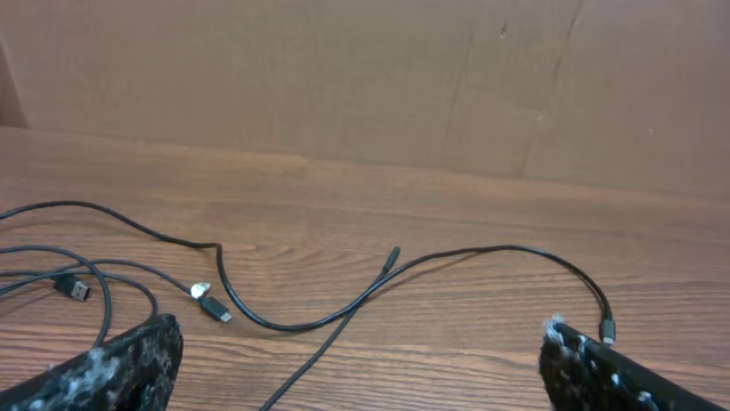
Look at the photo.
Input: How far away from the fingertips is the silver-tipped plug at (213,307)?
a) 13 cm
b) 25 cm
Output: b
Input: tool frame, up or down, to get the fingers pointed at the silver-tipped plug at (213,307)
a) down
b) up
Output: a
